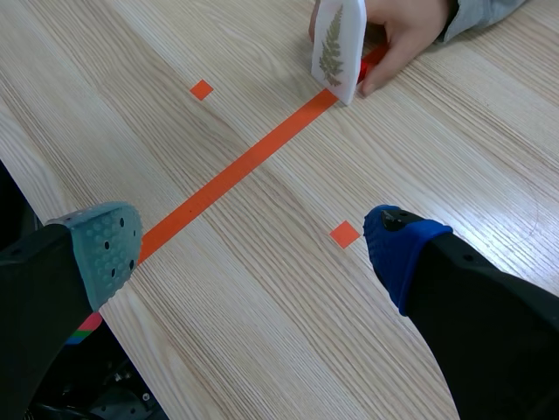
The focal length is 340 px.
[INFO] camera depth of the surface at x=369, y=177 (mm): 328
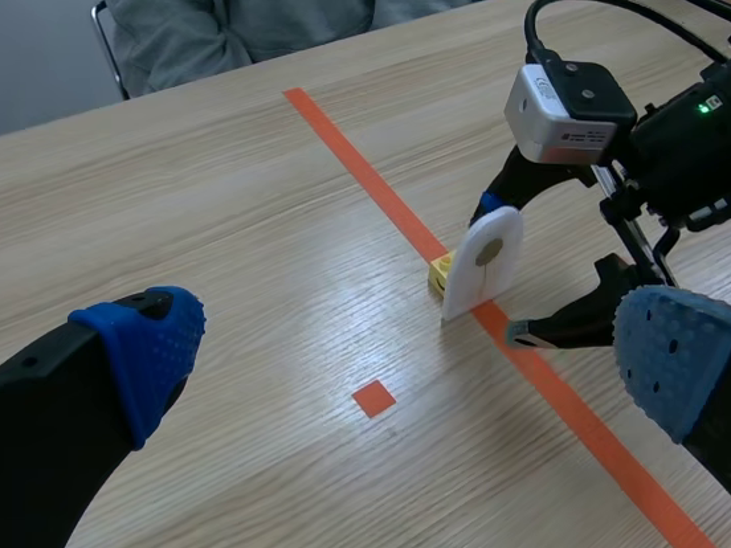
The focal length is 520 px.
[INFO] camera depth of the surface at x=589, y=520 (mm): 280
